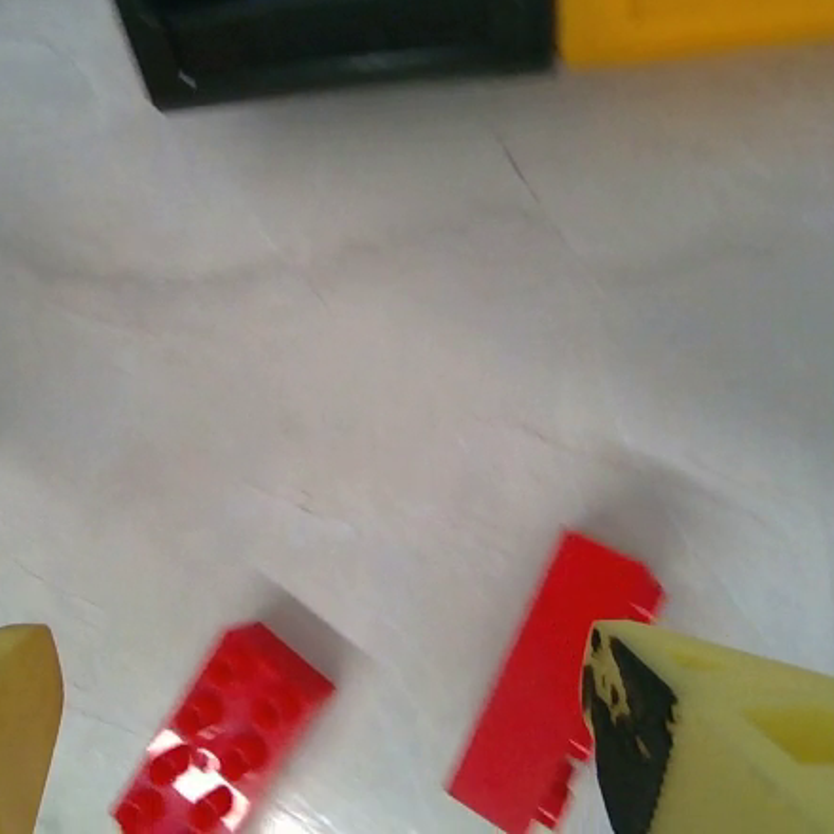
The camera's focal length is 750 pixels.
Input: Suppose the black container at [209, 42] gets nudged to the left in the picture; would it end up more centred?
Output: No.
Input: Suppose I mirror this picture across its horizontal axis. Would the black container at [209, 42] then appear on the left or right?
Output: Left.
